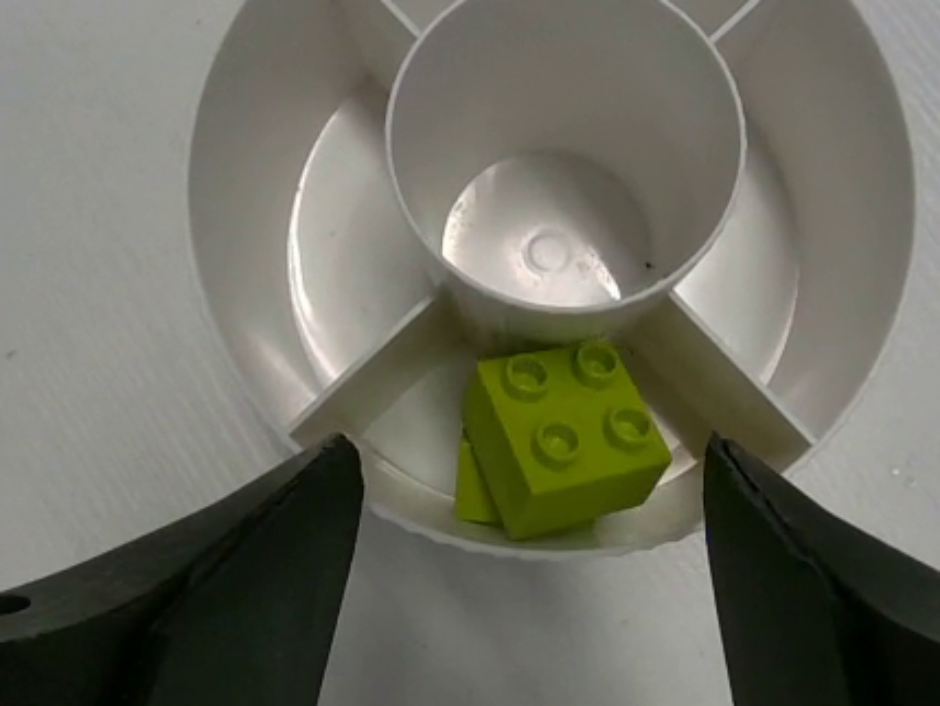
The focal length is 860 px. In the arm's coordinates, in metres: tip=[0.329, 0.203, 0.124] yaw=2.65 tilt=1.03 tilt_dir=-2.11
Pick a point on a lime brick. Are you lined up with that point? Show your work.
Lime brick: at (566, 441)
Spot straight below the gripper: (528, 460)
Offset right in the picture ≈ 0.007 m
Offset up in the picture ≈ 0.004 m
Picture right, in the arm's axes = (cos(yaw), sin(yaw)) = (cos(2.65), sin(2.65)) = (-0.882, 0.472)
Picture up, in the arm's axes = (-sin(yaw), cos(yaw)) = (-0.472, -0.882)
Move = offset right × picture right + offset up × picture up = 0.007 × (-0.882, 0.472) + 0.004 × (-0.472, -0.882) = (-0.008, 0.000) m
Target = tip + move = (0.329, 0.203) + (-0.008, 0.000) = (0.321, 0.203) m
Length of the move = √((-0.008)² + 0.000²) = 0.008 m
Lined up (within 0.02 m)? 0.008 < 0.02, so yes
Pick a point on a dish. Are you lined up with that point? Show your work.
Dish: at (305, 178)
Spot straight below the gripper: (528, 460)
Offset right in the picture ≈ -0.060 m
Offset up in the picture ≈ 0.078 m
Picture right, in the arm's axes = (cos(yaw), sin(yaw)) = (cos(2.65), sin(2.65)) = (-0.882, 0.472)
Picture up, in the arm's axes = (-sin(yaw), cos(yaw)) = (-0.472, -0.882)
Move = offset right × picture right + offset up × picture up = -0.060 × (-0.882, 0.472) + 0.078 × (-0.472, -0.882) = (0.016, -0.097) m
Target = tip + move = (0.329, 0.203) + (0.016, -0.097) = (0.345, 0.106) m
Length of the move = √(0.016² + (-0.097)²) = 0.098 m
Lined up (within 0.02 m)? 0.098 ≥ 0.02, so no
